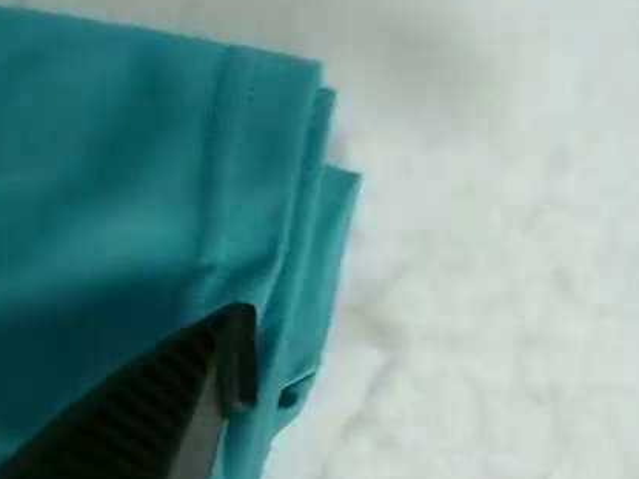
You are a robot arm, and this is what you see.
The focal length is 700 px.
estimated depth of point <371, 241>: 183 mm
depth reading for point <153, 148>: 146 mm
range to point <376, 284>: 187 mm
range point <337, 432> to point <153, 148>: 101 mm
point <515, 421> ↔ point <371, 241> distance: 65 mm
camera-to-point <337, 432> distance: 201 mm
